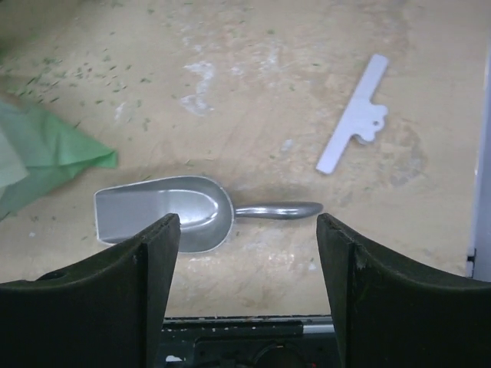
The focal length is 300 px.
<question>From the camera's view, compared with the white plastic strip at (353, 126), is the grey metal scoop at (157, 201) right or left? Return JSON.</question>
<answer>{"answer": "left"}</answer>
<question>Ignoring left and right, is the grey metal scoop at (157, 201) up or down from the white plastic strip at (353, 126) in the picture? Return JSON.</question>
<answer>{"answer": "down"}</answer>
